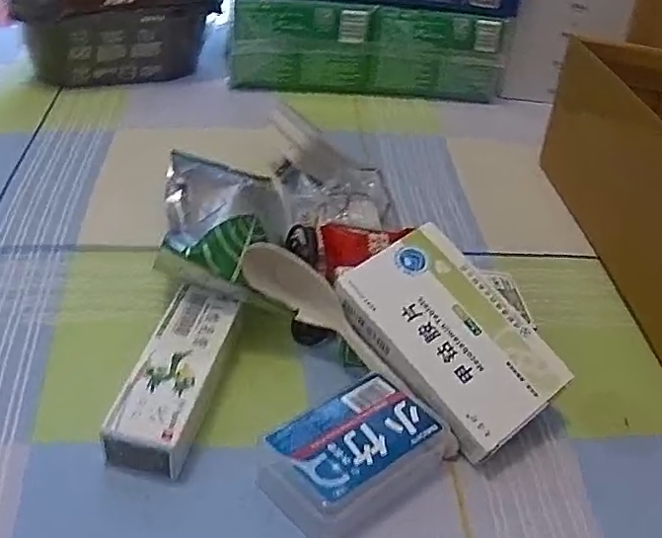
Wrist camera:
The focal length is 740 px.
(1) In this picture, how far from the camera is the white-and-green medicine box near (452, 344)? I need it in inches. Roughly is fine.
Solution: I'd say 15 inches.
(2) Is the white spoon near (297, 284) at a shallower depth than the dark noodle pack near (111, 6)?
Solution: yep
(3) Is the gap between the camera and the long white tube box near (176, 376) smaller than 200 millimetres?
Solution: nope
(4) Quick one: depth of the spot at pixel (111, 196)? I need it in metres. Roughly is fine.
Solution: About 0.53 metres.
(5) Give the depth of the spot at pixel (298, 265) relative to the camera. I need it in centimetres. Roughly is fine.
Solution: 40 centimetres or so.
